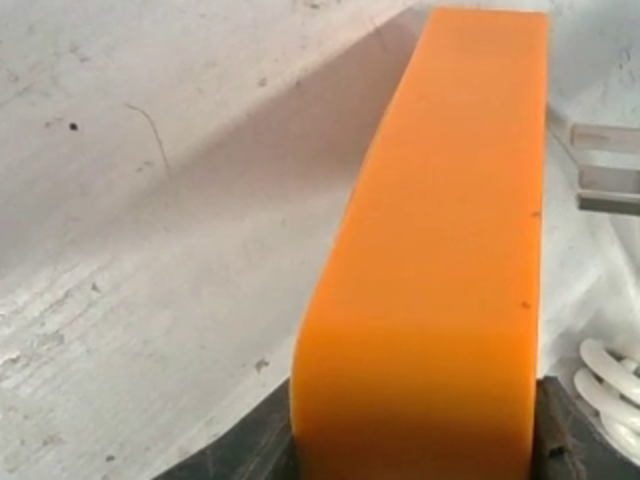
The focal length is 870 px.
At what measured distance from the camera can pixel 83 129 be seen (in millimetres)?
205

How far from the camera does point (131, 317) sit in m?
0.22

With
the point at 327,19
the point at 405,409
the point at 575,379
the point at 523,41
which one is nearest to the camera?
the point at 405,409

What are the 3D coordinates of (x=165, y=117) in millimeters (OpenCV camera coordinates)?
(-35, -29, 214)

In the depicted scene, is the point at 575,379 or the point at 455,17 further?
the point at 575,379

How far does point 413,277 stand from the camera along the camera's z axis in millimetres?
120

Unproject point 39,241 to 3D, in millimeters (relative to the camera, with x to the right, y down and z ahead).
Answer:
(-61, 1, 205)

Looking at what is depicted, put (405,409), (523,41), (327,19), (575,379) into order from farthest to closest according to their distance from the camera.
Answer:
(575,379), (327,19), (523,41), (405,409)

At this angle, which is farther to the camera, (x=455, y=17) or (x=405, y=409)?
(x=455, y=17)

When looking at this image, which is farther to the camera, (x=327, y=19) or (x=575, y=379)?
(x=575, y=379)

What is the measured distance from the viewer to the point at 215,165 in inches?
8.79

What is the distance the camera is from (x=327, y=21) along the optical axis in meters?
0.23

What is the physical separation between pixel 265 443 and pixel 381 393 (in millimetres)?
16

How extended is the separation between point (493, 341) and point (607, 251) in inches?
8.66

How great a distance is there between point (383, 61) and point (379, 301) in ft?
0.46

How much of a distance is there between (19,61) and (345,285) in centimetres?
10.9

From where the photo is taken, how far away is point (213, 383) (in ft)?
0.77

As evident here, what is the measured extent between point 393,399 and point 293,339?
140 millimetres

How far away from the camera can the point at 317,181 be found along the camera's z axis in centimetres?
23.9

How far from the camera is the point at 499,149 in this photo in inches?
6.07

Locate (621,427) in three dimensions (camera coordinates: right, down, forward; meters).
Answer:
(0.121, 0.075, 0.332)

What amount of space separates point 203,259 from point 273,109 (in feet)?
0.14

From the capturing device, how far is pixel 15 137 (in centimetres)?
19.8
